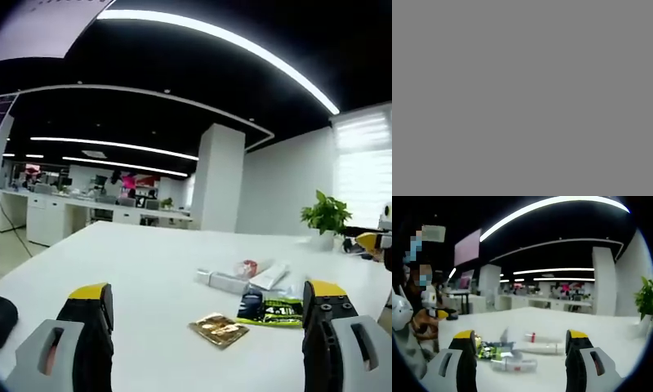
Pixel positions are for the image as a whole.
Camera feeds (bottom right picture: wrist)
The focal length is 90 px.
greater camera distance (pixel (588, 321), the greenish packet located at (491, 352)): Pixel (588, 321).
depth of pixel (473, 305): 1909 mm.
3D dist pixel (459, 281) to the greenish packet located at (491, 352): 1066 mm.
